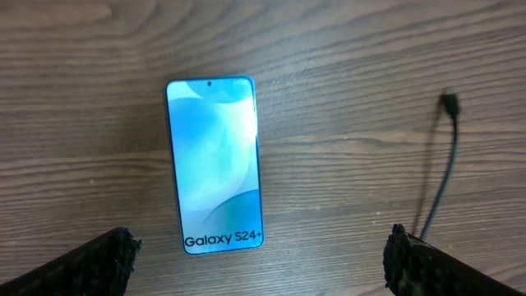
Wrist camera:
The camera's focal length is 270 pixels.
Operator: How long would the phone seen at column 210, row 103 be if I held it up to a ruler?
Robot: It's 15.5 centimeters long.
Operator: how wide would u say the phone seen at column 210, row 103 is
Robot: About 7.3 centimeters, judging by the image.
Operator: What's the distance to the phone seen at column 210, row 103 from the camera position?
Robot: Its depth is about 22.5 centimeters.
